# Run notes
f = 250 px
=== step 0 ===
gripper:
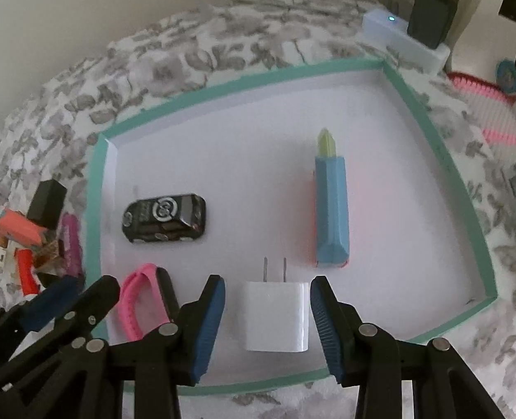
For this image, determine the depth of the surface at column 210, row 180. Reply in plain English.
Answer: The surface at column 210, row 180 sits about 20.3 centimetres away.
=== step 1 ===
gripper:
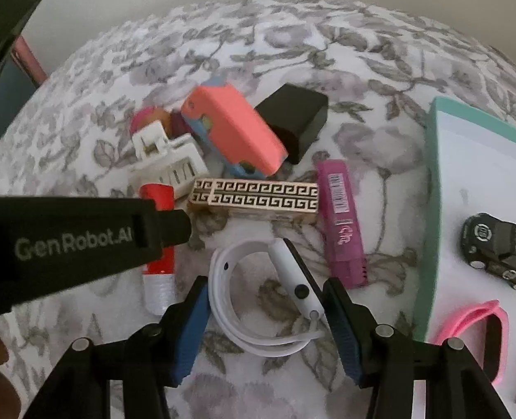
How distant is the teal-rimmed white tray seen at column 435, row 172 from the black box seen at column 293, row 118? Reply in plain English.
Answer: They're about 9.4 centimetres apart.
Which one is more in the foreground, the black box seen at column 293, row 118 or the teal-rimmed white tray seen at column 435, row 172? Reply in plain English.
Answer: I'd say the teal-rimmed white tray.
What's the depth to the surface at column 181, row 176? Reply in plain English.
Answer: The surface at column 181, row 176 sits about 15.7 centimetres away.
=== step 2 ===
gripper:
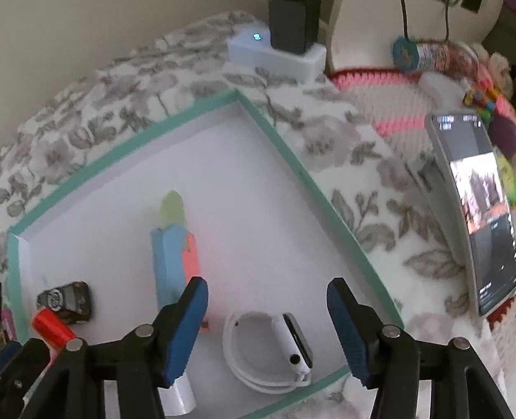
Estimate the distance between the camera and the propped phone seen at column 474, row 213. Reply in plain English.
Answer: Estimated at 13.4 centimetres.
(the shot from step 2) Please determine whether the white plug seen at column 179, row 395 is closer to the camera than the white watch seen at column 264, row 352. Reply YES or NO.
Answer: YES
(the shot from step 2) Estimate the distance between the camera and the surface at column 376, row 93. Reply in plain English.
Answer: About 25.4 centimetres.
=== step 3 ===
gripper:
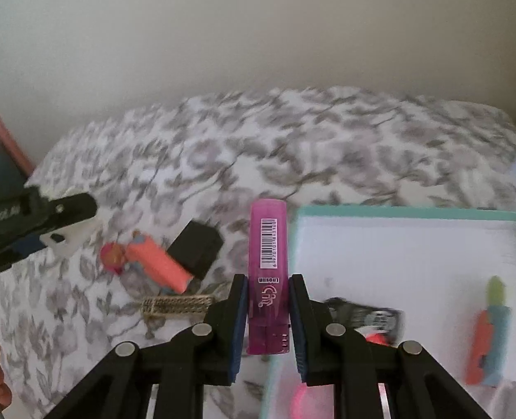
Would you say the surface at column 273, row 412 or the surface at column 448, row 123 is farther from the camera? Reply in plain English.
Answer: the surface at column 448, row 123
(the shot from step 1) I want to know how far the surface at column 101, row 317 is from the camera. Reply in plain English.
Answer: About 14.4 centimetres from the camera.
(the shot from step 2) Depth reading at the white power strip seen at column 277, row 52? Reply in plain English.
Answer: 24.2 centimetres or so.
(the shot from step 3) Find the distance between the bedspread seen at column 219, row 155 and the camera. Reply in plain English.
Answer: Depth: 35.3 centimetres.
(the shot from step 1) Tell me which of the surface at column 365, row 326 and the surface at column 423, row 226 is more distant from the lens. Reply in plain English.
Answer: I'd go with the surface at column 423, row 226.
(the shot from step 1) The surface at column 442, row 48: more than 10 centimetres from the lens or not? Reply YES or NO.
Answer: YES
